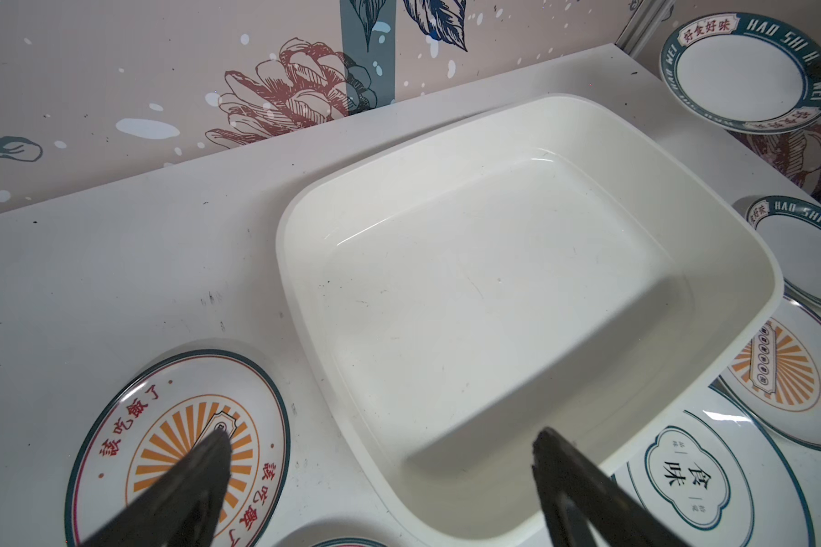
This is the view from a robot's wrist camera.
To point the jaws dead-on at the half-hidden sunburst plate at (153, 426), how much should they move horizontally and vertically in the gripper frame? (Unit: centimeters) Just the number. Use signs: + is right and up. [-21.0, -16.5]
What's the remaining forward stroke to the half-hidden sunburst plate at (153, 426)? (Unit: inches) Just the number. 5.3
